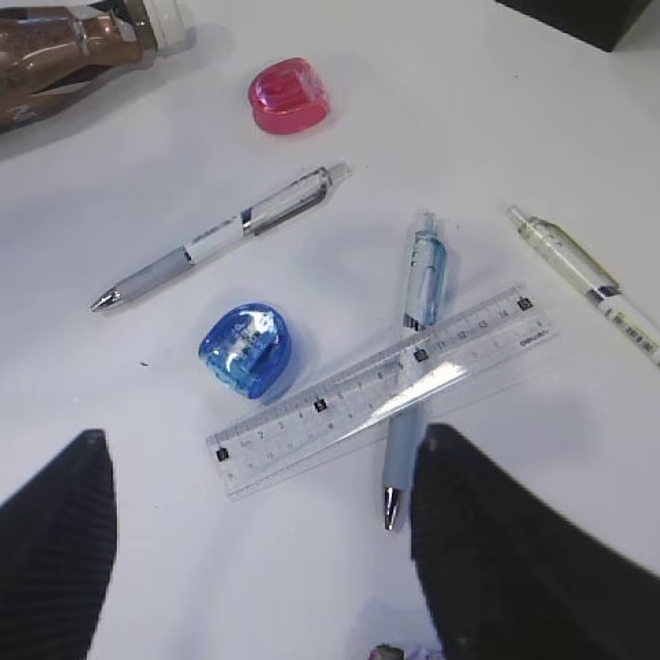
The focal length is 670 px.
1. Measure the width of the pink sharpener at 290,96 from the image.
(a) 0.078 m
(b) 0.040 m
b
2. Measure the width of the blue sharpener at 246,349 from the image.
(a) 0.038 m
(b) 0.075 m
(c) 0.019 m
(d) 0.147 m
a
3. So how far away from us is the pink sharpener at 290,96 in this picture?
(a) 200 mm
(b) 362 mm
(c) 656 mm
b
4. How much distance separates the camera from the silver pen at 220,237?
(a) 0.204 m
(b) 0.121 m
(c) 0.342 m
c
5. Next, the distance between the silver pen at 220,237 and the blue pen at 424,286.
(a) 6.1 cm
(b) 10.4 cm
b
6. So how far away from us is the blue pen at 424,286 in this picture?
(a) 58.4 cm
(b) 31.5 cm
b
